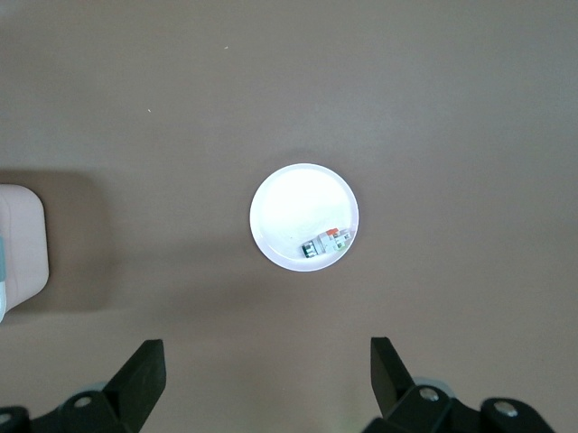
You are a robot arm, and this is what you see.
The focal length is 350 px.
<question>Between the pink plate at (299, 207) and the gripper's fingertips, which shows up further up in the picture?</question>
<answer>the pink plate at (299, 207)</answer>
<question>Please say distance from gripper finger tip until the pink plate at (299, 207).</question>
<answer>approx. 44.4cm</answer>
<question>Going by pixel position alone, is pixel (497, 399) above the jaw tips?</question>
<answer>no</answer>
